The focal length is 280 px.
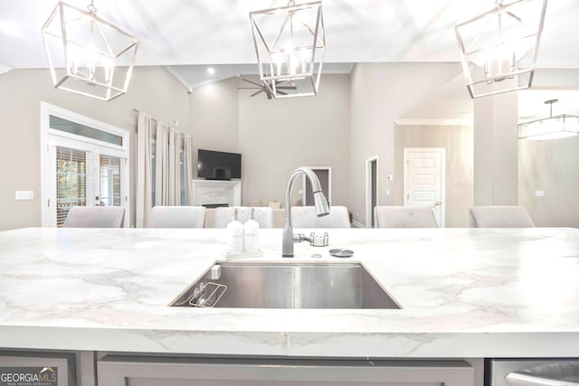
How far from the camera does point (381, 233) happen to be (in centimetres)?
164

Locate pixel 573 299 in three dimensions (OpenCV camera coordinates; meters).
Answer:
(0.70, 0.27, 0.68)

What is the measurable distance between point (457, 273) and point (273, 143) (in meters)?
7.75

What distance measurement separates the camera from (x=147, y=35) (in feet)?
6.73

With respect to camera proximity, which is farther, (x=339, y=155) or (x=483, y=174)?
(x=339, y=155)

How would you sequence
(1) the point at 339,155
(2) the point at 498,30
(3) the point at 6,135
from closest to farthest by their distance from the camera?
(2) the point at 498,30, (3) the point at 6,135, (1) the point at 339,155

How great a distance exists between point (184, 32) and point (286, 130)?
6.39 meters

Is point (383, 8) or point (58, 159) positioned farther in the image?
point (58, 159)

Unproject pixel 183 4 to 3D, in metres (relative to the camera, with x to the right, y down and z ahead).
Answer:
(-0.69, -1.22, 1.79)

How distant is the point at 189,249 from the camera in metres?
1.23

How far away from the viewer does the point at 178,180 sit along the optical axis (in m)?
6.77

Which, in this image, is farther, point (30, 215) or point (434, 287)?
point (30, 215)

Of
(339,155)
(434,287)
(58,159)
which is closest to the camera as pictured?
(434,287)

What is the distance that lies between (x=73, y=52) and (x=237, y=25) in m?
1.17

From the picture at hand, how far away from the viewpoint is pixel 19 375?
557mm

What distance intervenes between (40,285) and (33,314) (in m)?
0.24

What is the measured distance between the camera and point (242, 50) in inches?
92.5

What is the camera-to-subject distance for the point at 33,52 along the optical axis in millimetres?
2346

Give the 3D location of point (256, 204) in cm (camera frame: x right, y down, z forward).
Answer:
(-96, 34, 803)

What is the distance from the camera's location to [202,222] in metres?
2.12

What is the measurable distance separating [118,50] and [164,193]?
4219mm

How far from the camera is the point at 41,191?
3.16m

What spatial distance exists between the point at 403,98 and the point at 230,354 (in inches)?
206
